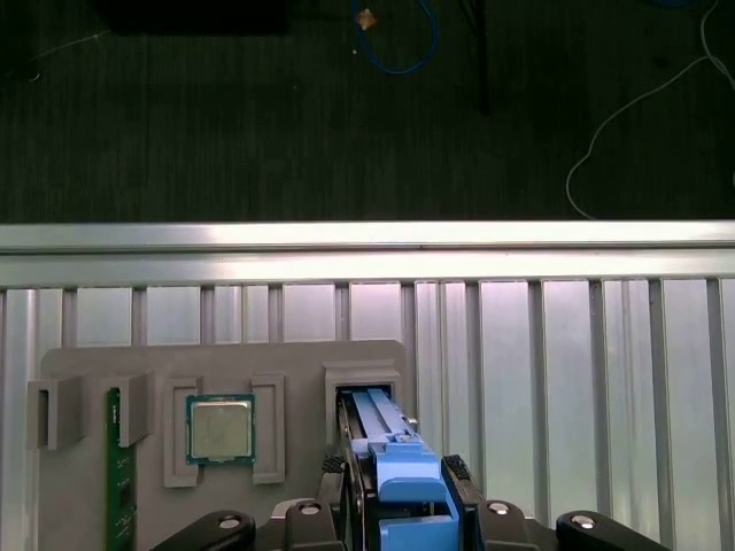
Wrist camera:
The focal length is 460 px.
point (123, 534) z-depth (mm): 234
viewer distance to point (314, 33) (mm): 1115
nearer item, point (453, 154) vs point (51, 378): point (51, 378)
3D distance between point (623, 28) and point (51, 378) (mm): 1459
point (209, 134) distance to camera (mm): 1076
